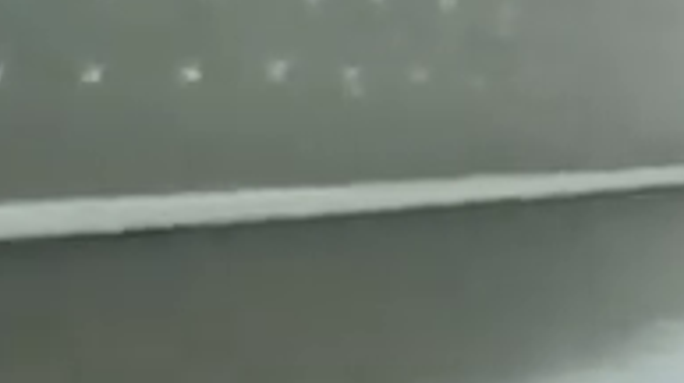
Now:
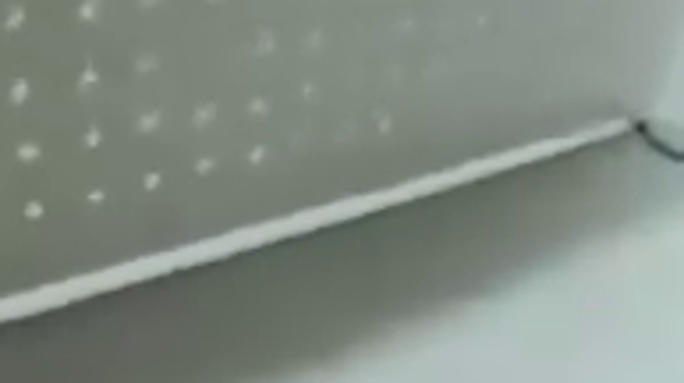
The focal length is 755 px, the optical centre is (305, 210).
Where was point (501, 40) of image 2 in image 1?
[637, 10]
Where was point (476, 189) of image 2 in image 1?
[556, 206]
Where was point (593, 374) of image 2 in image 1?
out of view
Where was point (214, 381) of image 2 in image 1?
out of view
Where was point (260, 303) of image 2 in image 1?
[218, 305]
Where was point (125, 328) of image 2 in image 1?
out of view
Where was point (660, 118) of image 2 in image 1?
out of view
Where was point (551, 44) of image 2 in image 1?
out of view
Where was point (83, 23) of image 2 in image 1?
out of view
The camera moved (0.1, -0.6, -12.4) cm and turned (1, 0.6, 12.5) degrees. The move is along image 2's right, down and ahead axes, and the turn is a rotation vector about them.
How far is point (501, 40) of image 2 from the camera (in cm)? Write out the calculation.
In image 1: (637, 10)
Lens distortion: too large to triangulate
Estimated depth ≈ 39.2 cm
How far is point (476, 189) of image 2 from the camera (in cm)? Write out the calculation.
In image 1: (556, 206)
Lens distortion: too large to triangulate
Estimated depth ≈ 42.8 cm
